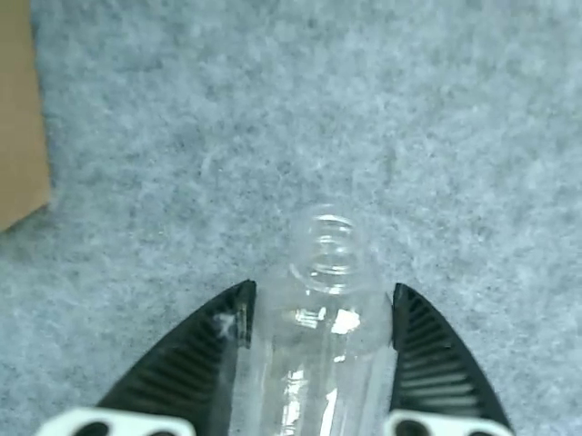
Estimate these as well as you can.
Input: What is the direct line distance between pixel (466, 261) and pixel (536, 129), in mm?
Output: 46 millimetres.
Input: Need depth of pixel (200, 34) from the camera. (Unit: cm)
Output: 11.5 centimetres.
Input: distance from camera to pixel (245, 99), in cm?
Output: 12.1 centimetres.
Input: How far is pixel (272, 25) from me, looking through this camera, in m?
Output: 0.114 metres.
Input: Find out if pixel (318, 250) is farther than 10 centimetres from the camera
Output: Yes.
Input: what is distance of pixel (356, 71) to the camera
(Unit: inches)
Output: 4.6 inches.
